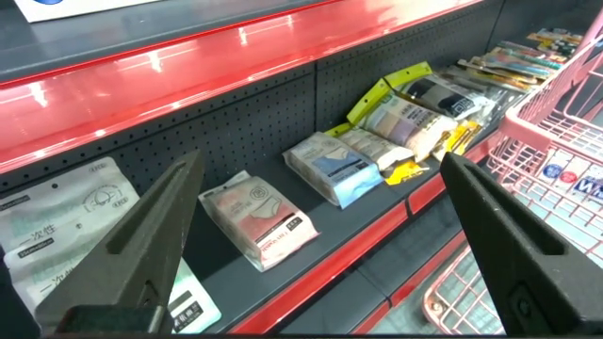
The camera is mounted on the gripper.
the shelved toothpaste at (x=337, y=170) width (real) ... 11.7 cm.
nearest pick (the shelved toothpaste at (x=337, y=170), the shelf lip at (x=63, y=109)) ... The shelf lip.
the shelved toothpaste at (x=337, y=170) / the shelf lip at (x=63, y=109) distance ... 48.7 cm.
